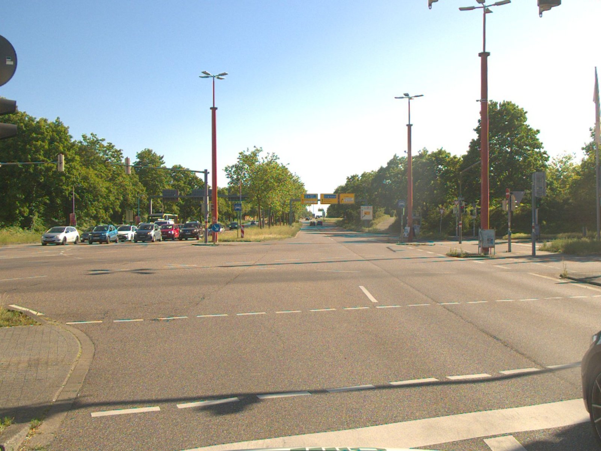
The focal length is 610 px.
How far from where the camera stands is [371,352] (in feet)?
24.5

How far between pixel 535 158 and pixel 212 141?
125ft

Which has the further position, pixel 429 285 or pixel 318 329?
pixel 429 285

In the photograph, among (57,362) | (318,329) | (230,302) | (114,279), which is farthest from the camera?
(114,279)

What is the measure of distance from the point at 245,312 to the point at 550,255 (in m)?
23.3

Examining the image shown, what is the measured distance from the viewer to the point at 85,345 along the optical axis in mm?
8015

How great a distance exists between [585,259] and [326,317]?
765 inches

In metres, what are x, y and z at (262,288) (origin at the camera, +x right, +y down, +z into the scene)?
(-0.91, 1.45, 14.69)

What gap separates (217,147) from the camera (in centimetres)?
4800

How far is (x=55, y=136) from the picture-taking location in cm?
6401

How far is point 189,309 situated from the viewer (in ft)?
36.8

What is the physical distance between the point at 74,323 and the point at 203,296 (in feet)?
12.0

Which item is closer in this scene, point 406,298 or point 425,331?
point 425,331

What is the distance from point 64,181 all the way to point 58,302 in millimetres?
56653

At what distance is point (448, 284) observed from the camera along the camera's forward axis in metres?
15.9

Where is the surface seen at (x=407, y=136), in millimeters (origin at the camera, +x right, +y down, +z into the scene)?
(9691, -7688, 54933)

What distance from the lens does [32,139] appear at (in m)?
64.1

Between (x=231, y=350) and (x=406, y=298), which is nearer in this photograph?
(x=231, y=350)

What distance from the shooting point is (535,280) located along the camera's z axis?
17.0 m

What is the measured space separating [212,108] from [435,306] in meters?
38.8

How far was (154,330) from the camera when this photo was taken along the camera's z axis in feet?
29.7

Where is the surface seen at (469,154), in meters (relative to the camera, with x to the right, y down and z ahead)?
(19.53, -7.80, 69.69)

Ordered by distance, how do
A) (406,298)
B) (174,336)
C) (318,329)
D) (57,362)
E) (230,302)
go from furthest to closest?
(406,298), (230,302), (318,329), (174,336), (57,362)
